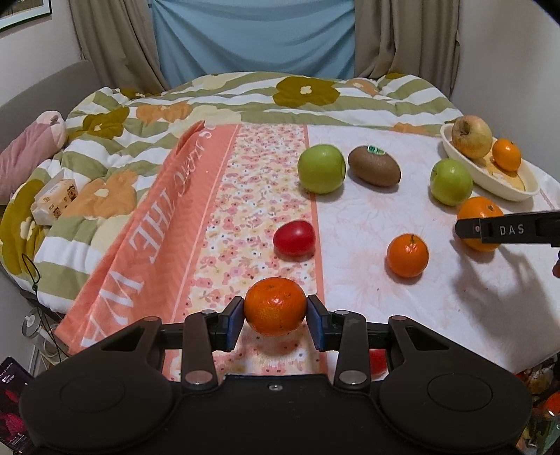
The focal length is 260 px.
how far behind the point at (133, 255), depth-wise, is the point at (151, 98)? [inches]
Approximately 34.8 in.
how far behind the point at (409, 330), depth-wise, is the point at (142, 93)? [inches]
Approximately 43.6 in.
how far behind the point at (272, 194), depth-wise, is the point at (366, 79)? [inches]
Approximately 34.1 in.
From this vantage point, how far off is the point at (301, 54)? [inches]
Approximately 48.5 in.
